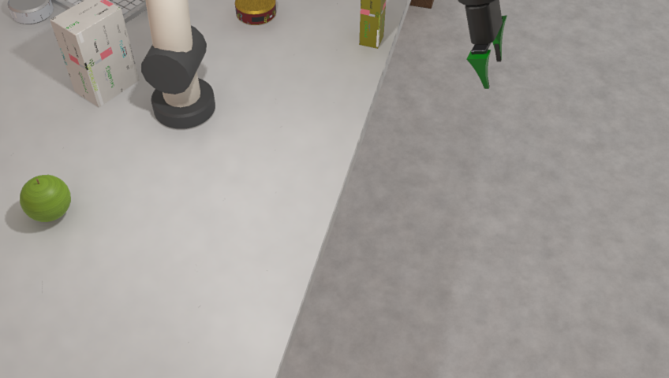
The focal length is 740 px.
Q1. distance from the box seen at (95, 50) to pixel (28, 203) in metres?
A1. 0.31 metres.

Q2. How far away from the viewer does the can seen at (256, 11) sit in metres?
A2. 1.51 metres.

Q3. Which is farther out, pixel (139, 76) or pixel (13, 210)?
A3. Pixel (139, 76).

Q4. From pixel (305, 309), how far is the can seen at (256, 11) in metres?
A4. 0.87 metres.

